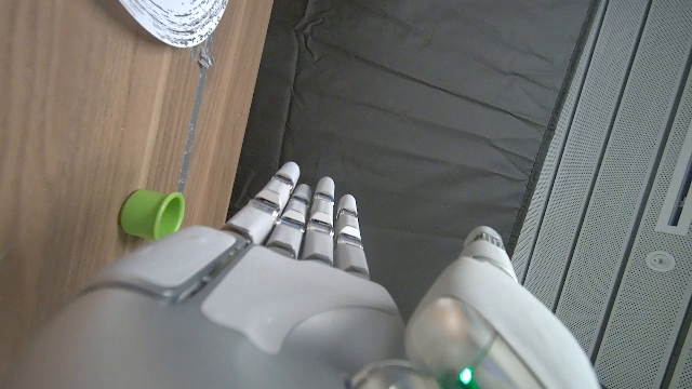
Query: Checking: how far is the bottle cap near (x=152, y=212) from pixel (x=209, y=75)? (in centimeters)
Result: 19.5 centimetres
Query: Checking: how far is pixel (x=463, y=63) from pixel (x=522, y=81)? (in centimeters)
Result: 19.7 centimetres
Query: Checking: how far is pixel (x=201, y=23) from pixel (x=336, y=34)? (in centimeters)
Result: 39.4 centimetres
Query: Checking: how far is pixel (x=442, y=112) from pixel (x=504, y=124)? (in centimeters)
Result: 20.2 centimetres
